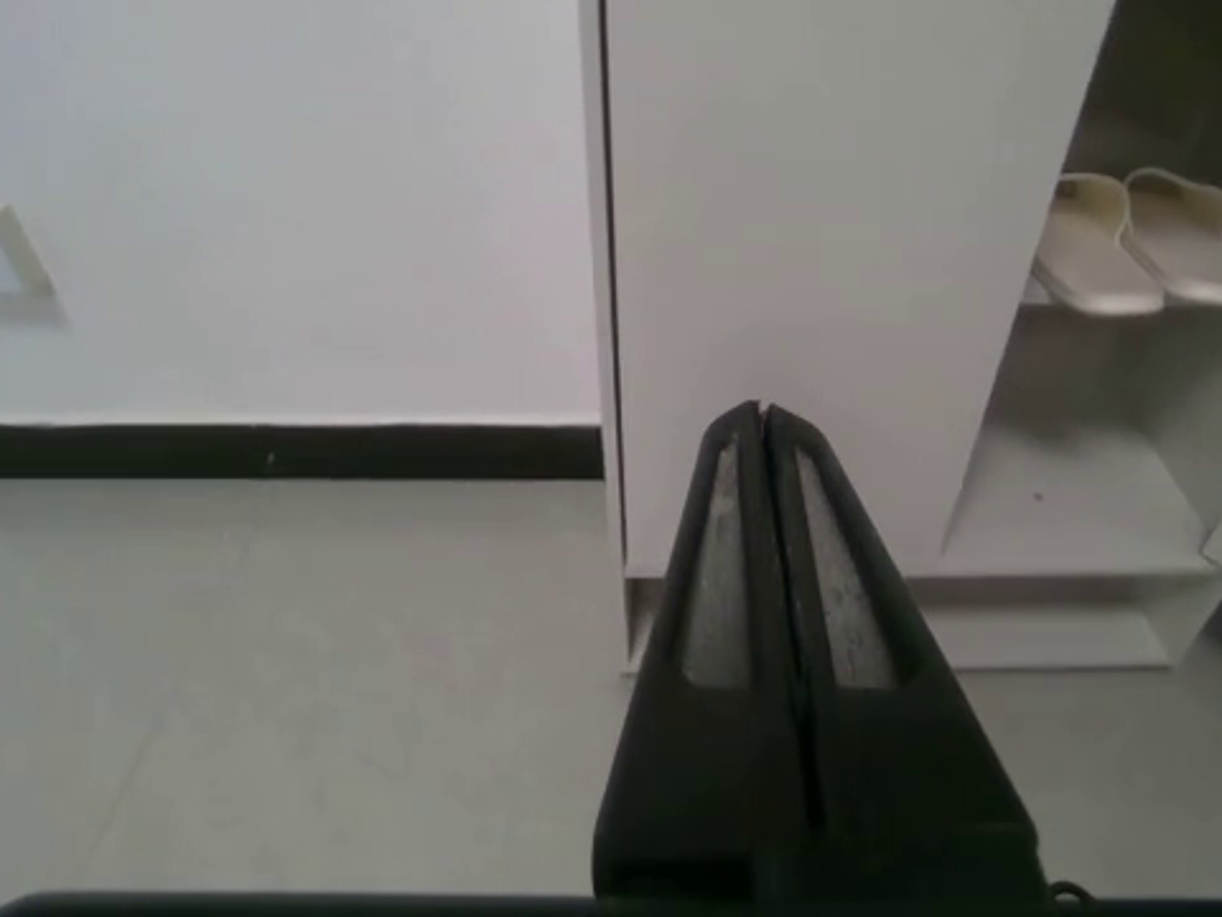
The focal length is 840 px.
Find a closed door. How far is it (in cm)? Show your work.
Pixel: (851, 230)
Edge pixels: (617, 285), (1022, 285)
Size in pixels = 1022 − 617 = 405 px
True size ≈ 23.5 cm
Distance = focal length × true size / size in pixels = 840 × 23.5 / 405 = 48.7 cm
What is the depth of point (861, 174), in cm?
43.8
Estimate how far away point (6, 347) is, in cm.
81.1
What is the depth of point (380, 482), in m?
0.911
